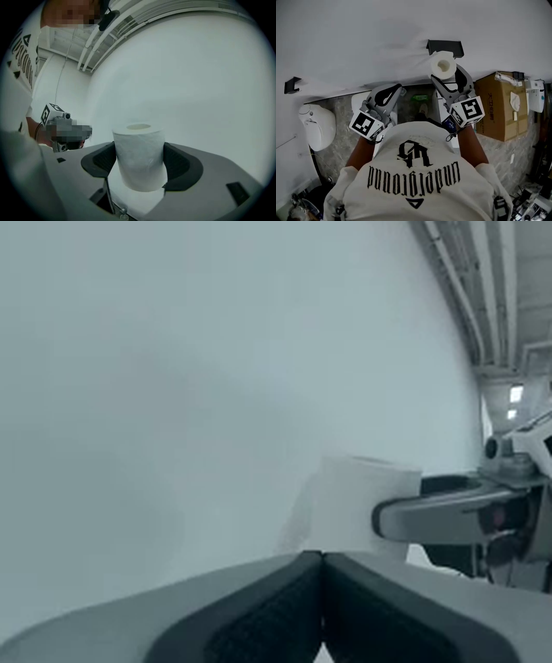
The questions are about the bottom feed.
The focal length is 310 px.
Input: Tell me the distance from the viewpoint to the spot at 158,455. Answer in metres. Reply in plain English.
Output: The estimated depth of the spot at 158,455 from the camera is 0.346 metres.
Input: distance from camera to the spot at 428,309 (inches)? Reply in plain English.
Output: Relative to the camera, the spot at 428,309 sits at a depth of 59.7 inches.
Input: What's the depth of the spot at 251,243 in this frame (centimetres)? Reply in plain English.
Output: The spot at 251,243 has a depth from the camera of 44.6 centimetres.
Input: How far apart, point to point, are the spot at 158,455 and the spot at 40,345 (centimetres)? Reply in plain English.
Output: Measured point to point, the spot at 158,455 and the spot at 40,345 are 16.3 centimetres apart.
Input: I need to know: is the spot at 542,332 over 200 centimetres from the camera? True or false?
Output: True
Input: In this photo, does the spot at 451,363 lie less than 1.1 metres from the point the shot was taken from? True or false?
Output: False
